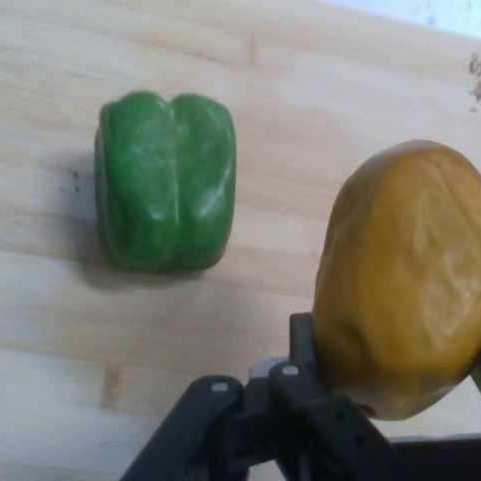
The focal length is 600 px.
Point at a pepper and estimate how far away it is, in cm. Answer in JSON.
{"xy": [154, 200], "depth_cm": 25.3}
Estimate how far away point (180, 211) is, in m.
0.259
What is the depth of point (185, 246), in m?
0.267
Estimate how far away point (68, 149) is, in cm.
32.0
